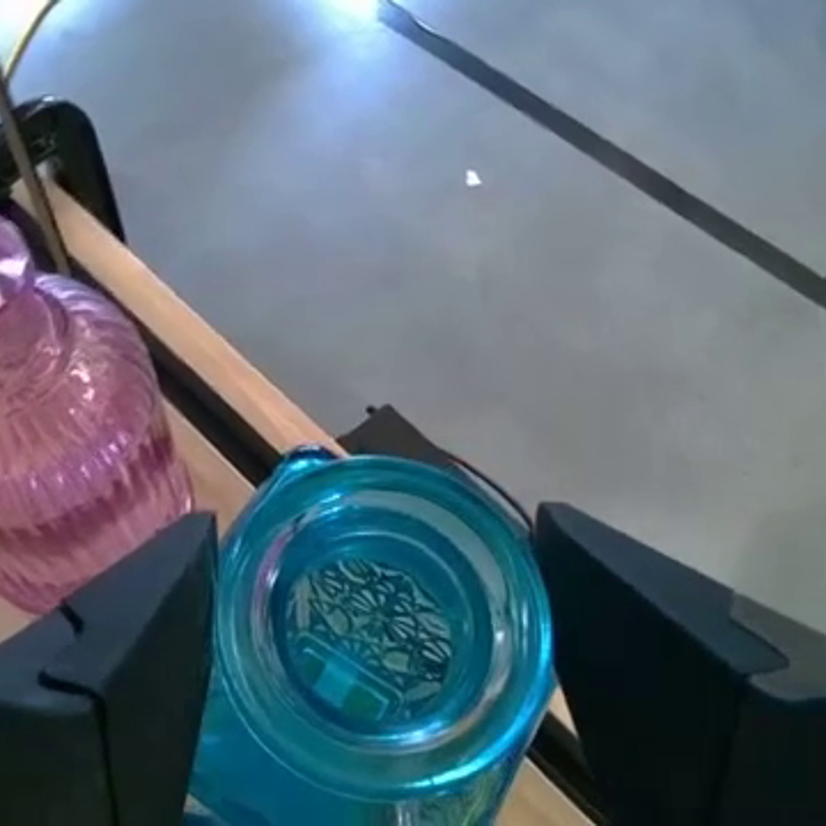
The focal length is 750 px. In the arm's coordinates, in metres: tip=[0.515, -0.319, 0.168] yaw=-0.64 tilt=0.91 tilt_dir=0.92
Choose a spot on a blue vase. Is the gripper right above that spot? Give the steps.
Blue vase: pixel (382, 645)
Spot straight below the gripper: (380, 539)
Error right in the image: about 0.000 m
Error up in the image: about -0.015 m
Image right, in the arm's axes = (cos(yaw), sin(yaw)) = (cos(-0.64), sin(-0.64)) = (0.802, -0.597)
Image up, in the arm's axes = (-sin(yaw), cos(yaw)) = (0.597, 0.802)
Move = error right * image right + error up * image up = 0.000 * (0.802, -0.597) + (-0.015) * (0.597, 0.802) = (-0.009, -0.012) m
Goal = tip + move = (0.515, -0.319) + (-0.009, -0.012) = (0.506, -0.331) m
Length of the move = sqrt((-0.009)^2 + (-0.012)^2) = 0.015 m
Lined up (within 0.02 m)? 0.015 < 0.02, so yes
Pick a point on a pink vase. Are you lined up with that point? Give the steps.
Pink vase: pixel (14, 416)
Spot straight below the gripper: (380, 539)
Error right in the image: about -0.067 m
Error up in the image: about 0.033 m
Image right, in the arm's axes = (cos(yaw), sin(yaw)) = (cos(-0.64), sin(-0.64)) = (0.802, -0.597)
Image up, in the arm's axes = (-sin(yaw), cos(yaw)) = (0.597, 0.802)
Move = error right * image right + error up * image up = -0.067 * (0.802, -0.597) + 0.033 * (0.597, 0.802) = (-0.034, 0.066) m
Goal = tip + move = (0.515, -0.319) + (-0.034, 0.066) = (0.481, -0.253) m
Length of the move = sqrt((-0.034)^2 + 0.066^2) = 0.074 m
Lined up (within 0.02 m)? 0.074 >= 0.02, so no
